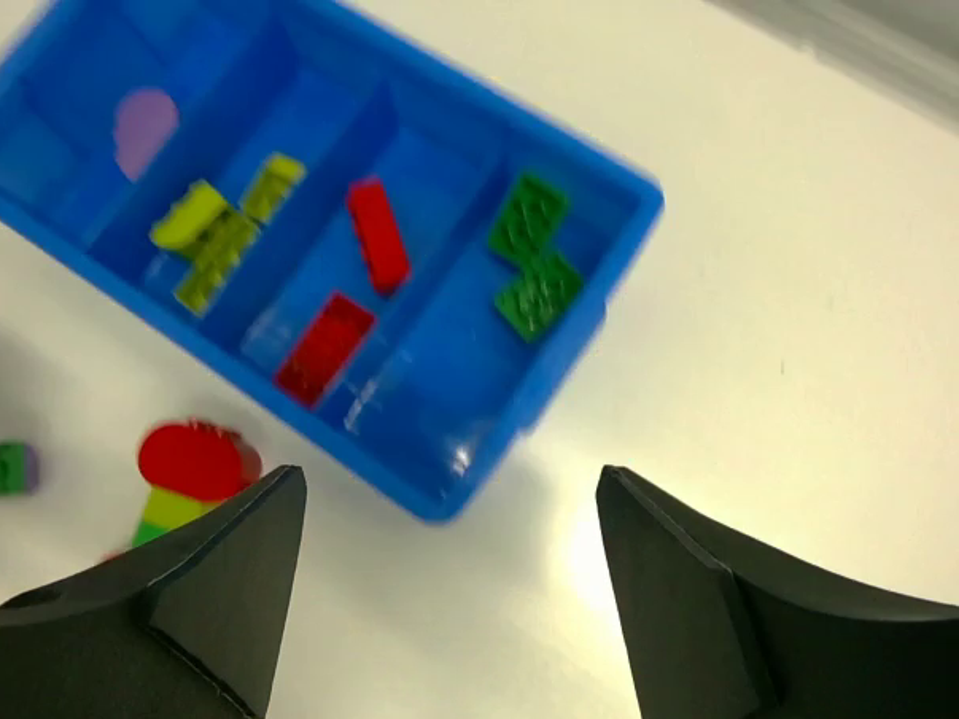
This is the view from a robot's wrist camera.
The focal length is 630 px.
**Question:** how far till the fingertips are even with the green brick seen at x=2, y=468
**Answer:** 12.2 centimeters along the approach axis.

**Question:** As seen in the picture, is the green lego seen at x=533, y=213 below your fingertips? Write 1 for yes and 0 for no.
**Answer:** 0.

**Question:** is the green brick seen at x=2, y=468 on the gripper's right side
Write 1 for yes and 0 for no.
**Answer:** 0

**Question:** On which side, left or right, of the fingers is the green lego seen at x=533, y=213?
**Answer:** Confirmed: right.

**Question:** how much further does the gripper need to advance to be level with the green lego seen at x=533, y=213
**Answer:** Still 22.5 centimeters.

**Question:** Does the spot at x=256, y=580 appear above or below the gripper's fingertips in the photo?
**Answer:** In the photo, the spot at x=256, y=580 is below the gripper's fingertips.

